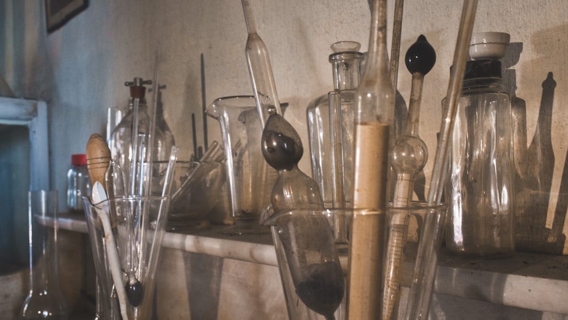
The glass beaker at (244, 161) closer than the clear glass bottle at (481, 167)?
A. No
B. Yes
A. No
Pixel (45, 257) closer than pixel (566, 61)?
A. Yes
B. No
B. No
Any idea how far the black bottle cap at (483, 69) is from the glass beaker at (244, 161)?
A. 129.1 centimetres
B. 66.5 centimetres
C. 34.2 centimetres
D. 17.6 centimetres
C. 34.2 centimetres
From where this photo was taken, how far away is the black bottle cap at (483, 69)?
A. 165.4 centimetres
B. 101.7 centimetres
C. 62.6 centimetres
C. 62.6 centimetres
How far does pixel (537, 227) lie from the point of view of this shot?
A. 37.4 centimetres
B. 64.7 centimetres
B. 64.7 centimetres
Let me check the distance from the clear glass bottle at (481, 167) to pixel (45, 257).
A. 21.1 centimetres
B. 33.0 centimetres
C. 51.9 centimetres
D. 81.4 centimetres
D. 81.4 centimetres
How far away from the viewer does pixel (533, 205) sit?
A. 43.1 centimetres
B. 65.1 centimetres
B. 65.1 centimetres
